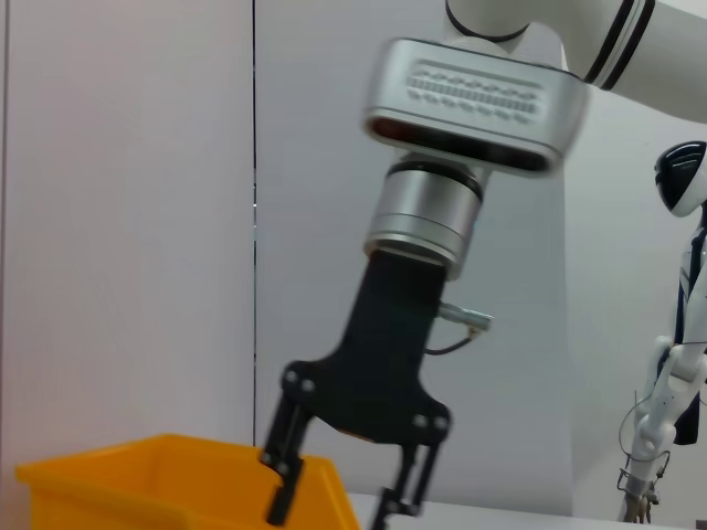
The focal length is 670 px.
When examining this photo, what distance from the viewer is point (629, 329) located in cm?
218.4

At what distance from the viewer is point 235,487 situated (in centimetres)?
53.3

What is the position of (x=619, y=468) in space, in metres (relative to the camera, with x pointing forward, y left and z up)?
(2.199, -0.880, -0.650)

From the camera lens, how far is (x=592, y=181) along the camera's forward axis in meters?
2.233

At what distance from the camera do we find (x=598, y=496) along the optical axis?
2.233 meters

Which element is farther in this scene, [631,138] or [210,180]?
[631,138]

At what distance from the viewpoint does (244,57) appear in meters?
0.912

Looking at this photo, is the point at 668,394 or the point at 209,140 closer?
the point at 209,140

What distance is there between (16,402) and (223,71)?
489 millimetres

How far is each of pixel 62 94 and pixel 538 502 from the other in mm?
644

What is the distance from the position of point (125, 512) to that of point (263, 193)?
556mm

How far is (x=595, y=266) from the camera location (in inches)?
87.23

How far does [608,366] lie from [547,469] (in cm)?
158.1

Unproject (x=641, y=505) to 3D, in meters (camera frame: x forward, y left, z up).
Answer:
(1.716, -0.743, -0.599)

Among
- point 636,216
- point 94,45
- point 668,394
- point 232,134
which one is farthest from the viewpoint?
point 636,216

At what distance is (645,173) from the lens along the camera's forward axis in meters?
2.185

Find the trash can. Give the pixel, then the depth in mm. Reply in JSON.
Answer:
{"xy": [167, 476], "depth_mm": 574}

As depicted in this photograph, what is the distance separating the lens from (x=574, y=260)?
7.340 ft
